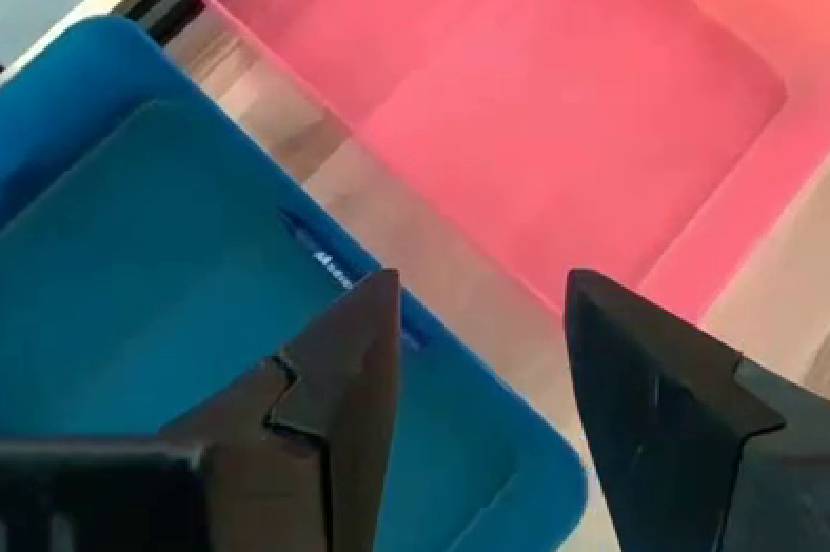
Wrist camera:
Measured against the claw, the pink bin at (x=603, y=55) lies right.
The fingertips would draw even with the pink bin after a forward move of 23.7 centimeters.
